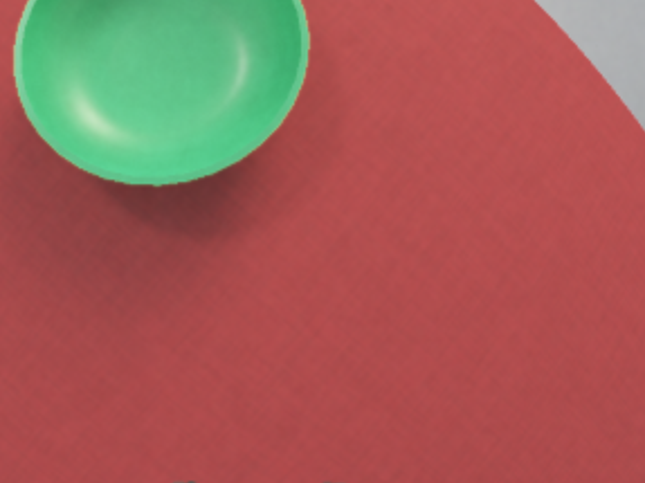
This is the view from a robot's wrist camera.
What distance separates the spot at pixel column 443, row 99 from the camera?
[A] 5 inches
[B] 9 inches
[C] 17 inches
B
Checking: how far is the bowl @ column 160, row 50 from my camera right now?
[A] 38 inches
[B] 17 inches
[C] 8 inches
C
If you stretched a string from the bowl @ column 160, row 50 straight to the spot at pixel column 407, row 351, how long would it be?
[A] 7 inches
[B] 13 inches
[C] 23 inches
A
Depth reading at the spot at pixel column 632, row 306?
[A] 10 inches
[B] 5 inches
A
